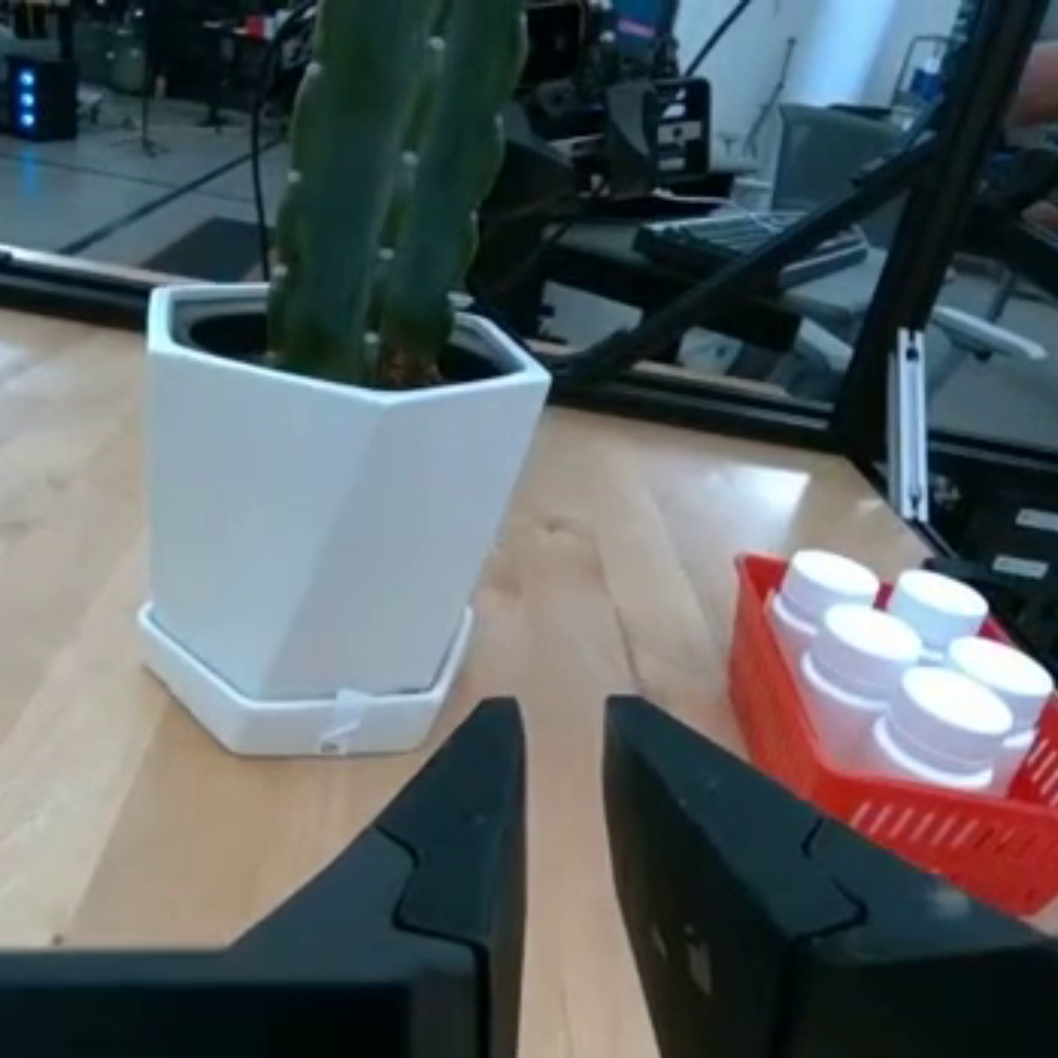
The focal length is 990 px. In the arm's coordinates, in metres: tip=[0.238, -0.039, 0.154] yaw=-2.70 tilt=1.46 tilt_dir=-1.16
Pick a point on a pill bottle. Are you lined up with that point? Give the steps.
Pill bottle: at (859, 656)
Going straight down, the gripper lands: below the image
Offset right in the image ≈ 0.151 m
Offset up in the image ≈ 0.207 m
Image right, in the arm's axes = (cos(yaw), sin(yaw)) = (cos(-2.70), sin(-2.70)) = (-0.904, -0.427)
Image up, in the arm's axes = (-sin(yaw), cos(yaw)) = (0.427, -0.904)
Move = offset right × image right + offset up × image up = 0.151 × (-0.904, -0.427) + 0.207 × (0.427, -0.904) = (-0.048, -0.252) m
Goal = tip + move = (0.238, -0.039) + (-0.048, -0.252) = (0.190, -0.291) m
Distance to move = √((-0.048)² + (-0.252)²) = 0.257 m
Lined up (within 0.02 m)? 0.257 ≥ 0.02, so no
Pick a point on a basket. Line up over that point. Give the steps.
Basket: at (1014, 847)
Going straight down, the gripper lands: below the image
Offset right in the image ≈ 0.207 m
Offset up in the image ≈ 0.164 m
Image right, in the arm's axes = (cos(yaw), sin(yaw)) = (cos(-2.70), sin(-2.70)) = (-0.904, -0.427)
Image up, in the arm's axes = (-sin(yaw), cos(yaw)) = (0.427, -0.904)
Move = offset right × image right + offset up × image up = 0.207 × (-0.904, -0.427) + 0.164 × (0.427, -0.904) = (-0.117, -0.237) m
Goal = tip + move = (0.238, -0.039) + (-0.117, -0.237) = (0.121, -0.276) m
Distance to move = √((-0.117)² + (-0.237)²) = 0.264 m
Lined up before the move (within 0.02 m)? 0.264 ≥ 0.02, so no
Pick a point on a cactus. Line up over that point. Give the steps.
Cactus: at (419, 59)
Going straight down, the gripper lands: below the image
Offset right in the image ≈ -0.037 m
Offset up in the image ≈ 0.224 m
Image right, in the arm's axes = (cos(yaw), sin(yaw)) = (cos(-2.70), sin(-2.70)) = (-0.904, -0.427)
Image up, in the arm's axes = (-sin(yaw), cos(yaw)) = (0.427, -0.904)
Move = offset right × image right + offset up × image up = -0.037 × (-0.904, -0.427) + 0.224 × (0.427, -0.904) = (0.129, -0.187) m
Goal = tip + move = (0.238, -0.039) + (0.129, -0.187) = (0.367, -0.226) m
Distance to move = √(0.129² + (-0.187)²) = 0.227 m
Lined up before the move (within 0.02 m)? 0.227 ≥ 0.02, so no
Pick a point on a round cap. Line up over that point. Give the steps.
Round cap: at (938, 604)
Going straight down, the gripper lands: below the image
Offset right in the image ≈ 0.200 m
Offset up in the image ≈ 0.252 m
Image right, in the arm's axes = (cos(yaw), sin(yaw)) = (cos(-2.70), sin(-2.70)) = (-0.904, -0.427)
Image up, in the arm's axes = (-sin(yaw), cos(yaw)) = (0.427, -0.904)
Move = offset right × image right + offset up × image up = 0.200 × (-0.904, -0.427) + 0.252 × (0.427, -0.904) = (-0.073, -0.313) m
Goal = tip + move = (0.238, -0.039) + (-0.073, -0.313) = (0.165, -0.352) m
Distance to move = √((-0.073)² + (-0.313)²) = 0.321 m
Lined up before the move (within 0.02 m)? 0.321 ≥ 0.02, so no
